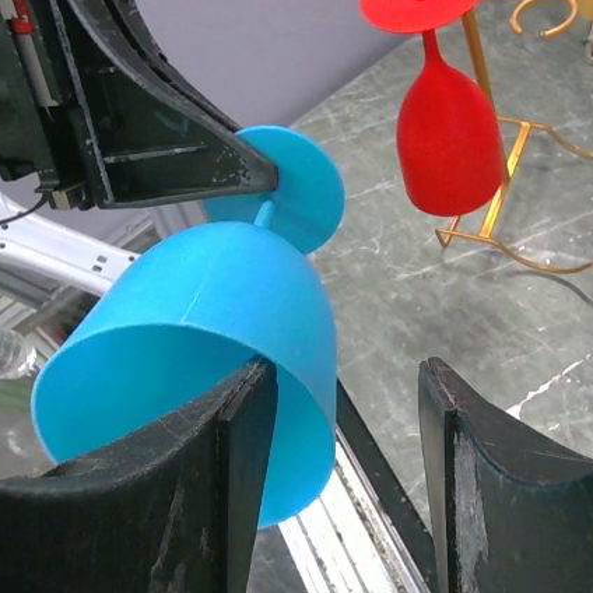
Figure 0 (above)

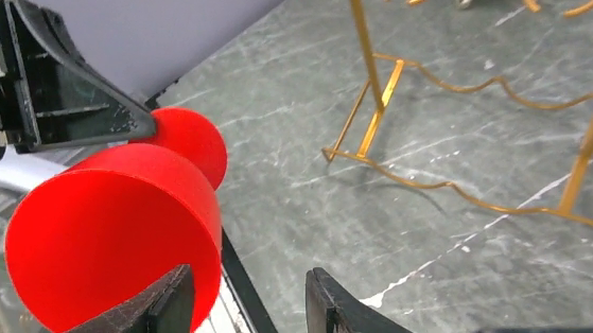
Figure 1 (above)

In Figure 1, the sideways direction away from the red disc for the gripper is right.
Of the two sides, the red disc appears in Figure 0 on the right.
